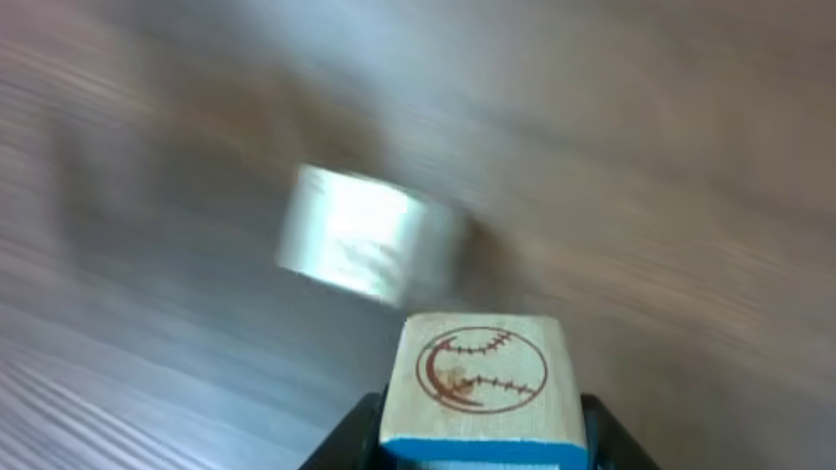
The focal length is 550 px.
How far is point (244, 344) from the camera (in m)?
0.221
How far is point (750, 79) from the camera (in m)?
0.191
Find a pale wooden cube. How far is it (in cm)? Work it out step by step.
Location: (482, 438)
Endpoints: (382, 419), (581, 419)
Span in pixels = 581 - 382 = 199 px
True span ≈ 2.9 cm
Distance = focal length × true span / span in pixels = 550 × 2.9 / 199 = 8.0 cm
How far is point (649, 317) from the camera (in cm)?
19.4
